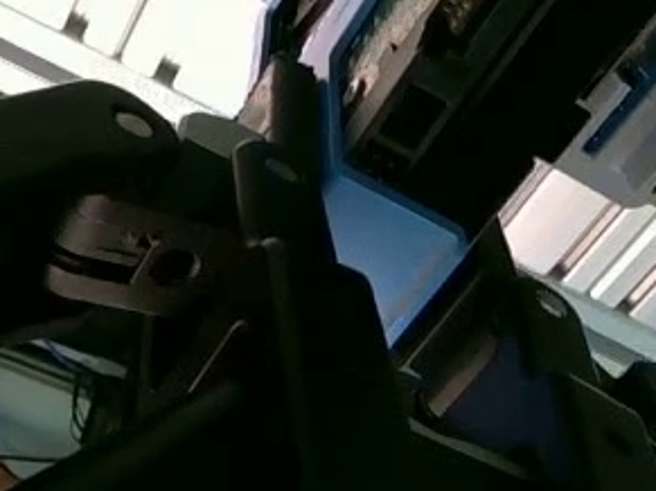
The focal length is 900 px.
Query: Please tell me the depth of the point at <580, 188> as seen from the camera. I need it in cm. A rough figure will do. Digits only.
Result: 39
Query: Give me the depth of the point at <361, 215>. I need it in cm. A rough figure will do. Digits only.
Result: 13
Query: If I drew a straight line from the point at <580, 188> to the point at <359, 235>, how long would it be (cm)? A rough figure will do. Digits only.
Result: 27
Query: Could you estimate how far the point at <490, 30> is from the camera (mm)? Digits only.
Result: 127
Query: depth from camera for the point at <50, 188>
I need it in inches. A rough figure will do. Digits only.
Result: 4
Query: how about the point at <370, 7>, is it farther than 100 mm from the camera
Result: Yes
